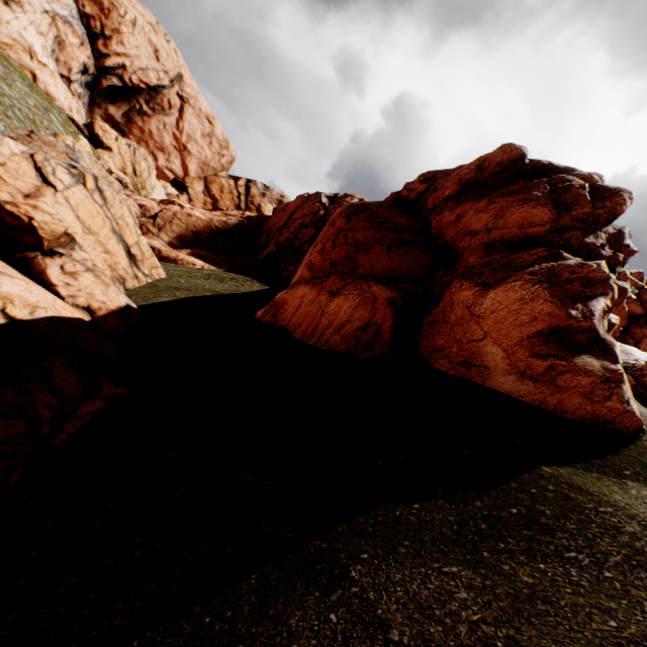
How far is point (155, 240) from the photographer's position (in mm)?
27859

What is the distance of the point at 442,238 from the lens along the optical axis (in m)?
10.9

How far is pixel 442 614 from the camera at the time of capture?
108 inches

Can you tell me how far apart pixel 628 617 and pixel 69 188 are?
20.6 metres

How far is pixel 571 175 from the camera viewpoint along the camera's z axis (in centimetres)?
996

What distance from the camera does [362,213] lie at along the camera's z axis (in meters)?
12.3

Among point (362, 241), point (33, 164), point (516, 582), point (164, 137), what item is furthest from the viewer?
point (164, 137)

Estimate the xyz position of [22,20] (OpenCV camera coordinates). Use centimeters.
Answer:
(-3036, -3056, 3266)

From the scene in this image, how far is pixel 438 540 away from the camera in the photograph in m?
3.57

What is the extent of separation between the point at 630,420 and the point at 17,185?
20.2m

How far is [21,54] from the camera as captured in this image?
32781 mm

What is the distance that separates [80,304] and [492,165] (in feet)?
52.0

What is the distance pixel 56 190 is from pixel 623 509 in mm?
20011

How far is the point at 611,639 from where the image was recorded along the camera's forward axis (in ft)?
7.63

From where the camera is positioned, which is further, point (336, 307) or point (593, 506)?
point (336, 307)

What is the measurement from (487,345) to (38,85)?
51157 mm

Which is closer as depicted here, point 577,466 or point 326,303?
point 577,466

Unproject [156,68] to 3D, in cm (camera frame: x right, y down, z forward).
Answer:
(-2348, -3583, 4541)

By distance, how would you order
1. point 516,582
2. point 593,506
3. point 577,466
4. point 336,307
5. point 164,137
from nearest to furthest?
point 516,582 < point 593,506 < point 577,466 < point 336,307 < point 164,137

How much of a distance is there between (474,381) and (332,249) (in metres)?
7.47

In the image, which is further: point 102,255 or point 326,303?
point 102,255

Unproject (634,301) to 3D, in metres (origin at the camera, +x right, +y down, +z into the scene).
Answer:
(46.03, -3.22, 47.91)

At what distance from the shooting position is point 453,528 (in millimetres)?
3680
